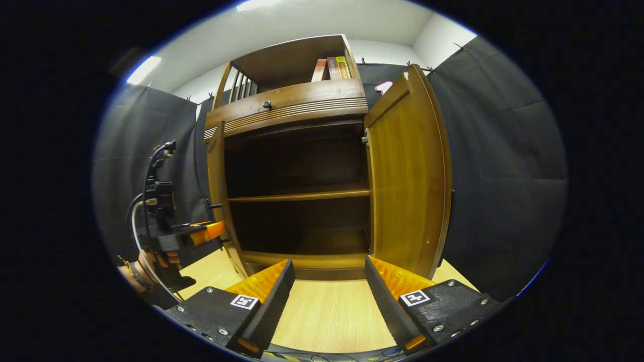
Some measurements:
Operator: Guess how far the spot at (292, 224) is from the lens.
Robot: Approximately 89.1 cm.
